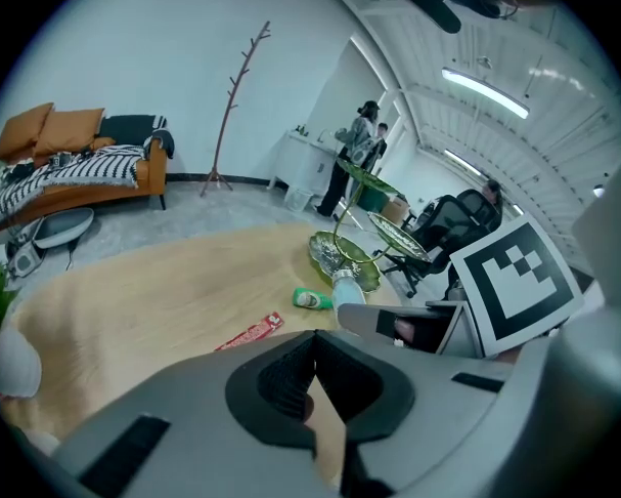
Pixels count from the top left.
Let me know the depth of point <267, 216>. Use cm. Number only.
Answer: 147.9
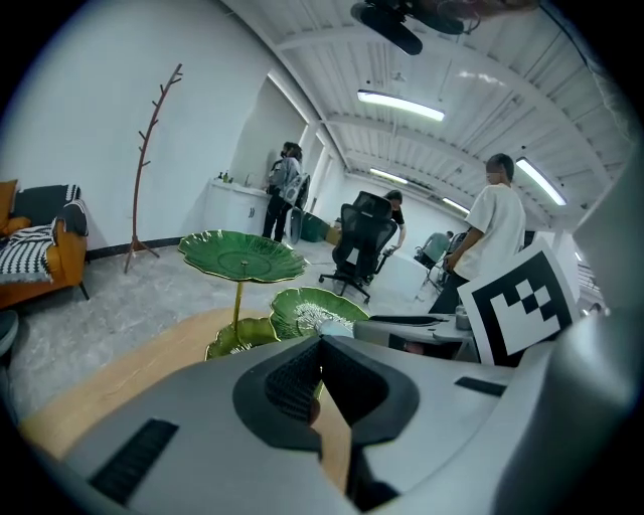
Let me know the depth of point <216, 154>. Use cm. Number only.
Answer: 138.4
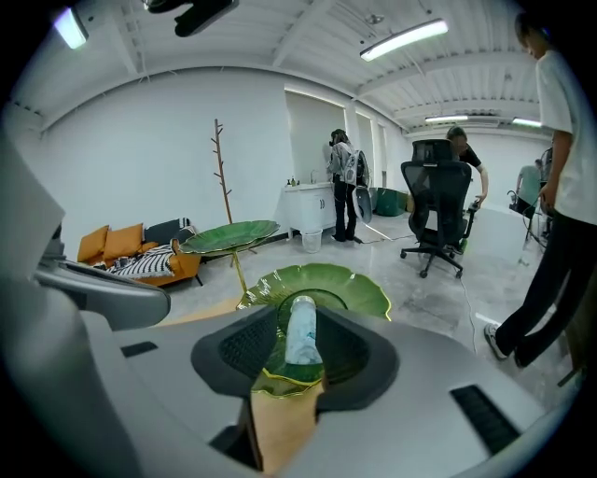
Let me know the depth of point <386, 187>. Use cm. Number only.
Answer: 365.0
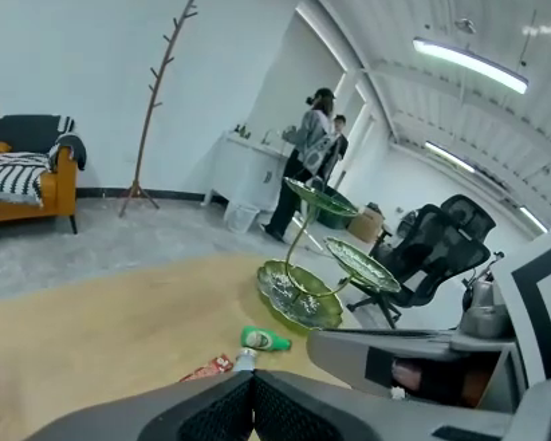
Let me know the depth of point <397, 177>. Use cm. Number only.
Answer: 483.8
